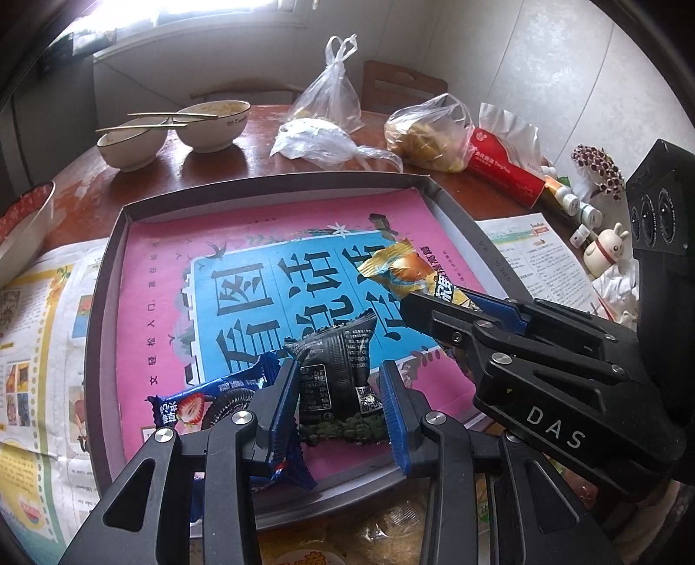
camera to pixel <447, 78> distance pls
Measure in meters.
0.848
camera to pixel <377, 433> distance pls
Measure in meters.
0.114
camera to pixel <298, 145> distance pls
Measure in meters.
0.278
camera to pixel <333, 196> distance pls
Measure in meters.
0.244
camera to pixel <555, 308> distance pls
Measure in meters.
0.115
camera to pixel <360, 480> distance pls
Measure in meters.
0.116
